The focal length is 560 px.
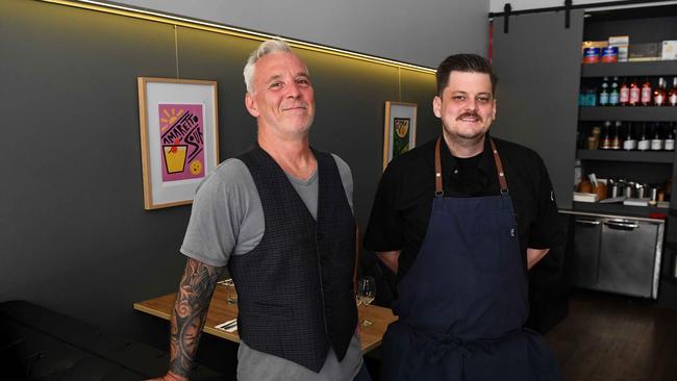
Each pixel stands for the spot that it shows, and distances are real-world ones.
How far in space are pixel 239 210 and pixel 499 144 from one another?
1081 mm

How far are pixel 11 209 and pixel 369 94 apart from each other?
271cm

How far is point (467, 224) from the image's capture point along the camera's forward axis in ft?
6.08

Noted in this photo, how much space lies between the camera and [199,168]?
286 cm

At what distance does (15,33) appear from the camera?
2115mm

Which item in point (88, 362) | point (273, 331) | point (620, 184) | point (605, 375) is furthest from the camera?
point (620, 184)

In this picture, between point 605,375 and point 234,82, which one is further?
point 605,375

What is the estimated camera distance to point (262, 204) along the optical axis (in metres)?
1.38

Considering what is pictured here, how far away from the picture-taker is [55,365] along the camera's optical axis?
1.78m

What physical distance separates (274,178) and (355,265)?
44cm

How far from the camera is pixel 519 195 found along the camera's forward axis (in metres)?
1.94

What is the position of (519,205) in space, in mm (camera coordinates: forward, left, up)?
(1926, -625, -52)

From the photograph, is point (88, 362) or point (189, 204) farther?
point (189, 204)

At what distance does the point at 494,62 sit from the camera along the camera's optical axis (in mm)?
5516

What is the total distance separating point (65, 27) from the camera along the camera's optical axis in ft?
7.48

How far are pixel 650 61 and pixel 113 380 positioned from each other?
16.8 ft

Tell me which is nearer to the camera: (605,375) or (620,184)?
(605,375)

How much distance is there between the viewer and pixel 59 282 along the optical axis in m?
2.33

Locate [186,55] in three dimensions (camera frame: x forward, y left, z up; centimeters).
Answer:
(277, 75, 67)

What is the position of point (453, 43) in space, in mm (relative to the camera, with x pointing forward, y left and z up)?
(4812, -994, 1273)

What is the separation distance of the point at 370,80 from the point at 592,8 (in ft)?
7.55

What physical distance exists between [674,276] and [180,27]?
4.46 m

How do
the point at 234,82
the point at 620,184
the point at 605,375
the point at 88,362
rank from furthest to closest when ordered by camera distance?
the point at 620,184
the point at 605,375
the point at 234,82
the point at 88,362
